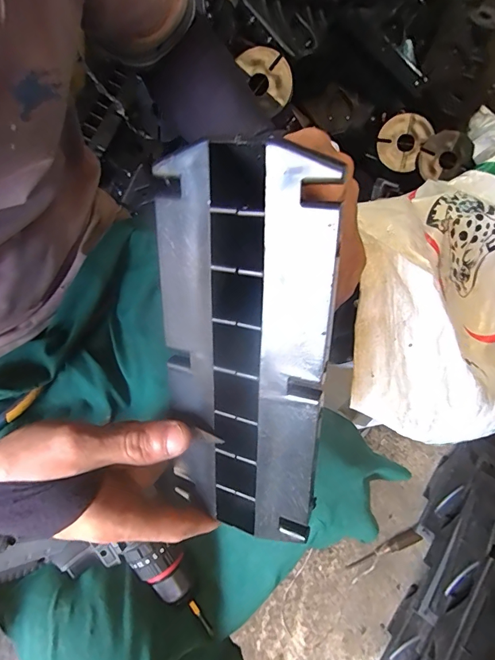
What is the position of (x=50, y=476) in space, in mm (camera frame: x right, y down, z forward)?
(-96, 72, 190)

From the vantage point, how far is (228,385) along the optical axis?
203 mm

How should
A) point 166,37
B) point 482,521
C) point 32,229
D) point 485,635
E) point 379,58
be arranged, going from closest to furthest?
point 166,37 < point 32,229 < point 485,635 < point 482,521 < point 379,58

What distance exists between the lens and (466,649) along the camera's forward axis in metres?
0.490

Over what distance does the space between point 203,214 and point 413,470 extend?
31.27 inches

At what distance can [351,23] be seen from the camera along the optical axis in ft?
2.451

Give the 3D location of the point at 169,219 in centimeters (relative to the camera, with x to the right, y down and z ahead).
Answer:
(-3.7, -5.3, 18.5)

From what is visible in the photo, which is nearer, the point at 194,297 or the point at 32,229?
the point at 194,297

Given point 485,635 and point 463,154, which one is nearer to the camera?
point 485,635

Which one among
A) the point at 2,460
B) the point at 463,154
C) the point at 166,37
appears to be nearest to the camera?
the point at 2,460

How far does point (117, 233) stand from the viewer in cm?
44.4

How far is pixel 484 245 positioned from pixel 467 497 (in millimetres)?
415

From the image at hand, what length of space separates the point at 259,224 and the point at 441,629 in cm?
67.1

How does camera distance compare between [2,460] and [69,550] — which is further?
[69,550]

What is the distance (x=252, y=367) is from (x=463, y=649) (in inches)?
22.18

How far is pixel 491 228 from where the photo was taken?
621mm

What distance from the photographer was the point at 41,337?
40.2 cm

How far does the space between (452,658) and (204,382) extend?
575 millimetres

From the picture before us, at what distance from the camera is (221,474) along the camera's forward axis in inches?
8.94

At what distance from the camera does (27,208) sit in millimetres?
342

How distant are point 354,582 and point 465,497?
261mm

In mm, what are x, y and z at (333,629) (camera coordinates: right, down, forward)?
(155, 539, 696)

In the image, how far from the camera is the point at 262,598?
34.3cm
